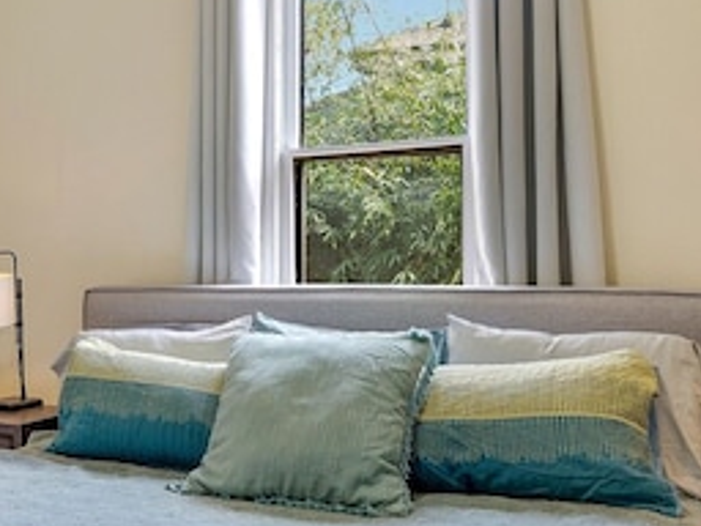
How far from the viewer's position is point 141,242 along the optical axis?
357cm

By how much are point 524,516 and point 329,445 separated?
0.41 metres

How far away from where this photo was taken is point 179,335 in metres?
2.89

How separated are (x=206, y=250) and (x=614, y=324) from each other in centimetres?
130

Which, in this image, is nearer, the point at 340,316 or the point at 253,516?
the point at 253,516

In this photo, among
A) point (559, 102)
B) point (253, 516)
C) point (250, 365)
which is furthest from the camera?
point (559, 102)

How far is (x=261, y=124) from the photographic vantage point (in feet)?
11.1

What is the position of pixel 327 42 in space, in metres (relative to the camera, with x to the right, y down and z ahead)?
(-0.09, -0.75, 3.43)

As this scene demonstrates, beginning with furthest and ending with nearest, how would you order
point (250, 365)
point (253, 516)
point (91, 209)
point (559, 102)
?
1. point (91, 209)
2. point (559, 102)
3. point (250, 365)
4. point (253, 516)

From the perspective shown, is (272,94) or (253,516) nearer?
(253,516)

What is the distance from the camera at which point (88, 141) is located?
3659 mm

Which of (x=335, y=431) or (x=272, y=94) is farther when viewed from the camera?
(x=272, y=94)

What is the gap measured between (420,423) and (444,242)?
1012 mm

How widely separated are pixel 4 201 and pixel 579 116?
217 cm

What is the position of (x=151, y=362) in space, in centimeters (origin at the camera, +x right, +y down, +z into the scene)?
(-53, 27, 260)

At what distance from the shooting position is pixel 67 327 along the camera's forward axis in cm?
370

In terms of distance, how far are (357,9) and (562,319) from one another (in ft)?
4.13

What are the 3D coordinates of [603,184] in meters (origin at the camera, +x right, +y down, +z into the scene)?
(0.70, -0.22, 3.05)

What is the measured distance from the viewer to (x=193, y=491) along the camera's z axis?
2.23m

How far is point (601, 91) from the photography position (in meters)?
3.06

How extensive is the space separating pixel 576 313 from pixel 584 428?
25.0 inches

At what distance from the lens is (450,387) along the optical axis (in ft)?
7.89

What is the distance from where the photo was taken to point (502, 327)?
288 centimetres
